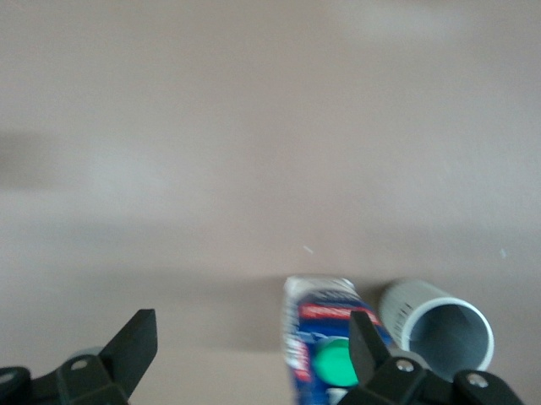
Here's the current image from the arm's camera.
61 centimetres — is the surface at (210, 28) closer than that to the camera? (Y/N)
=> Y
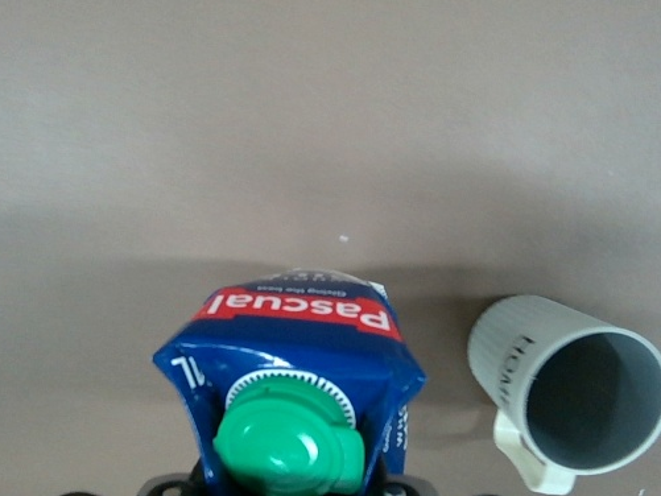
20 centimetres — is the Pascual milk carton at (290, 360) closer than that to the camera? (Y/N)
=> Y
